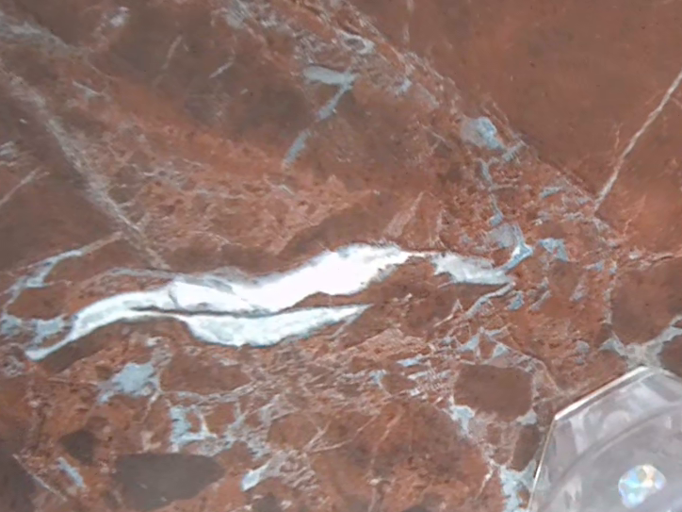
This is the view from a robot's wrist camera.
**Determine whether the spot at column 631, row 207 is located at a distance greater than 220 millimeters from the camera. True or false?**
False.

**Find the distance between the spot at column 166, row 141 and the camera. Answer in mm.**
182 millimeters.

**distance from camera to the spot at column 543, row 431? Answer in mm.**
159 millimeters.

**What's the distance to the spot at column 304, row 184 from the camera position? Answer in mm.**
174 millimeters.

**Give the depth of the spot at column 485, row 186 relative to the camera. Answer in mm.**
162 millimeters.

